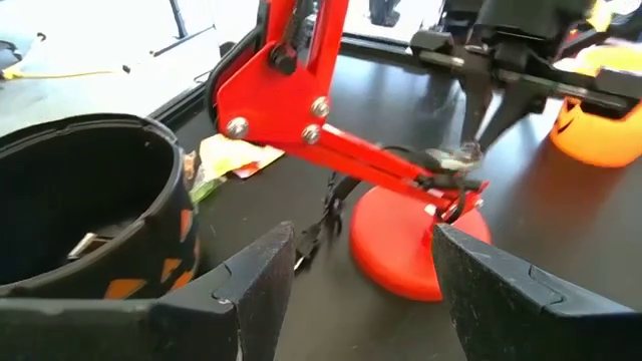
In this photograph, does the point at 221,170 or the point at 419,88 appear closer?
the point at 221,170

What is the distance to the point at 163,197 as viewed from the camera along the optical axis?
0.217 m

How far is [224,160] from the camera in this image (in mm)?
432

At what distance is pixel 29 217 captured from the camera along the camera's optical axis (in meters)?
0.289

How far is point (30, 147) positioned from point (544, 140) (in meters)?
0.634

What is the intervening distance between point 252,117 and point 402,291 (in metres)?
0.244

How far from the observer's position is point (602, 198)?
1.362ft

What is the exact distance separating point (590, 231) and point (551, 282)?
0.412 metres

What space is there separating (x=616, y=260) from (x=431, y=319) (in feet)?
0.744

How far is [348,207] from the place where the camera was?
0.399m

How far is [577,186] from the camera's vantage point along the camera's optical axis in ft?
1.414

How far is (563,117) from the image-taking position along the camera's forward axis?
471mm

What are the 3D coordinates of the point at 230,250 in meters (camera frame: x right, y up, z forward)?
(-0.101, -0.072, 0.351)

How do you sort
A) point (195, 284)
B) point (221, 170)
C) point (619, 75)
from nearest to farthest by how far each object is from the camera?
point (195, 284), point (619, 75), point (221, 170)

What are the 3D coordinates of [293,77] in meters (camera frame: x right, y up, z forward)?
(-0.013, 0.045, 0.137)

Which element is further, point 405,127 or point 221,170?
point 405,127

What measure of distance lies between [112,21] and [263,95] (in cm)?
388.2

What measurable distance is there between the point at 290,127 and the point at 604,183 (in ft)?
1.599

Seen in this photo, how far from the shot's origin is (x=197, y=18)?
3094 mm

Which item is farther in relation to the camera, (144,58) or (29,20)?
(29,20)

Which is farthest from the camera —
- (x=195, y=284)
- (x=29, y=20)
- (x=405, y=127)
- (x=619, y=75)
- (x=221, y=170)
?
(x=29, y=20)

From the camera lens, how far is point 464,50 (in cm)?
29.8

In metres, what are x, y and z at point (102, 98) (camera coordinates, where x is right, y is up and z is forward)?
(-1.492, 0.574, 2.171)
